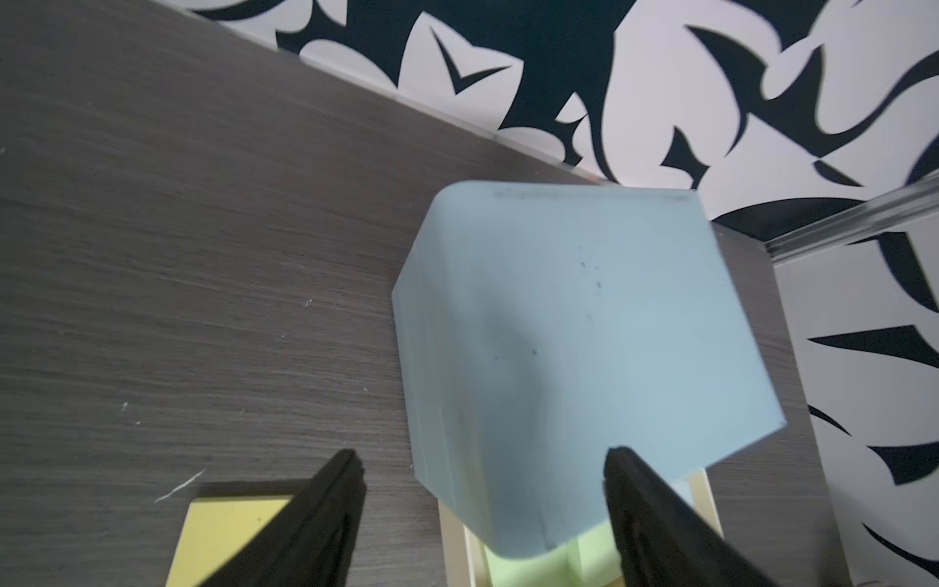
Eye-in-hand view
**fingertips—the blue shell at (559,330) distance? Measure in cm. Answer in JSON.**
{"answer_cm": 6.0}

